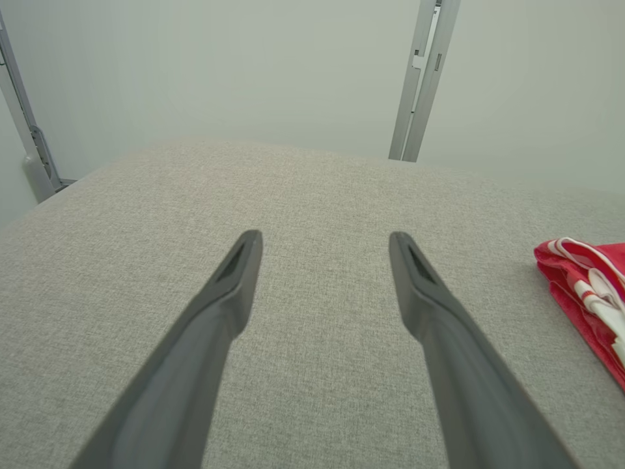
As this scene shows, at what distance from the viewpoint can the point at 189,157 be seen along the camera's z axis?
441mm

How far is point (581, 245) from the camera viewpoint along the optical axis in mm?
235

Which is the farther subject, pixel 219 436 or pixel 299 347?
pixel 299 347

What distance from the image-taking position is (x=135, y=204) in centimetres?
32.8

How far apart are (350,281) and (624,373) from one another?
0.628 feet

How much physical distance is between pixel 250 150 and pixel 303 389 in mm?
370

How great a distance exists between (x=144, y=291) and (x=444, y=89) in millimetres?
742

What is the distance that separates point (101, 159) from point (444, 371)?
108.7 centimetres

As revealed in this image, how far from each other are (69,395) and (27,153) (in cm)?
74.2

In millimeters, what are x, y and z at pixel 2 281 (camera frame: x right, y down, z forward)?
(-242, 37, 241)

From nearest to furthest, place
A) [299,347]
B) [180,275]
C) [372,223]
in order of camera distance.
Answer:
[299,347], [180,275], [372,223]

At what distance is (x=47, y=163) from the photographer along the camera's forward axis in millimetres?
914

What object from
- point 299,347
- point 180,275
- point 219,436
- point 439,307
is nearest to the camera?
point 439,307

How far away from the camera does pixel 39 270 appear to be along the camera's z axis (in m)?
0.251

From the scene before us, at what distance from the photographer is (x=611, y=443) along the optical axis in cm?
17.6

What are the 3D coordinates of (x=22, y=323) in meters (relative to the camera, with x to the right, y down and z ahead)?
(-0.199, 0.061, 0.213)

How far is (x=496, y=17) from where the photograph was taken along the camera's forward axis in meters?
0.621

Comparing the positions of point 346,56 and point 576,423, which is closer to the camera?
point 576,423

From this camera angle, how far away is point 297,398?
190 mm

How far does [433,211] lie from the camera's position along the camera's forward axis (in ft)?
1.144

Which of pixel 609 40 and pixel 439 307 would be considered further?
pixel 609 40

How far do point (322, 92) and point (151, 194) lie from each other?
53.7 centimetres

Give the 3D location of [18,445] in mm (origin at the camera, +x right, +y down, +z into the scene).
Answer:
(-156, 113, 163)
